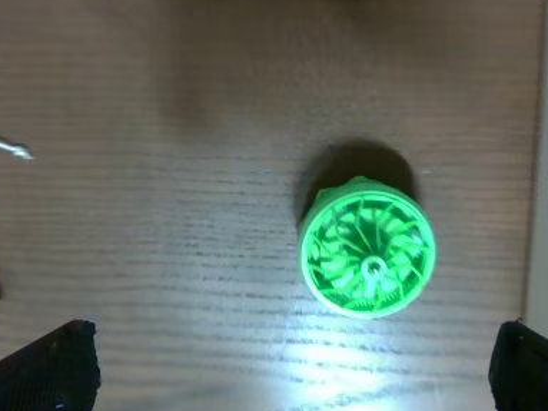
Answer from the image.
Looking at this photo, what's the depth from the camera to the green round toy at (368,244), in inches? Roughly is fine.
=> 7 inches
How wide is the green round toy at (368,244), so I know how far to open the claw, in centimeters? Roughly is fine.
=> 5 centimeters
